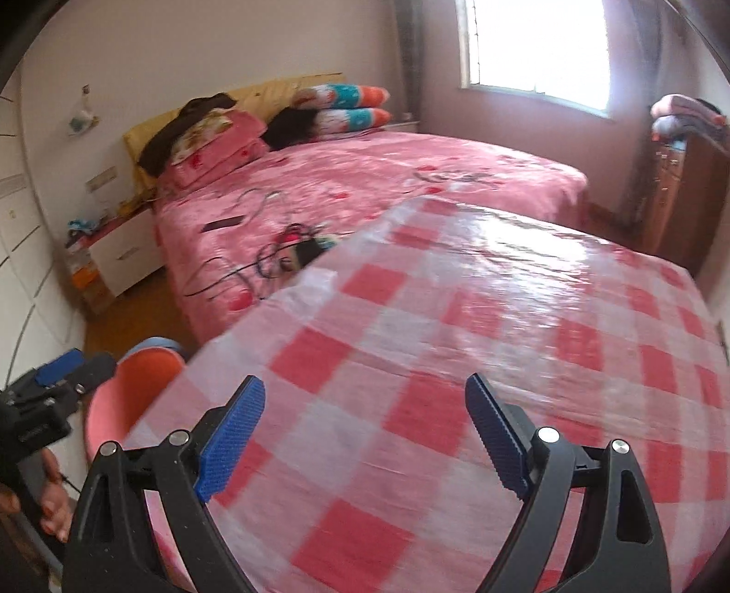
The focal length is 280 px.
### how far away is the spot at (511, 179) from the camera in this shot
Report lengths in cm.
84.3

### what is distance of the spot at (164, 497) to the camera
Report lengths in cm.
4.1

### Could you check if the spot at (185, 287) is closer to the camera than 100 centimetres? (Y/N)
Y.

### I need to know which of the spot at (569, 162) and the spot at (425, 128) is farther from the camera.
spot at (425, 128)

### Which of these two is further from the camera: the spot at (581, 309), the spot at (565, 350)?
spot at (581, 309)

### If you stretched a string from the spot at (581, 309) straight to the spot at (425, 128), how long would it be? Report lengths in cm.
298.7

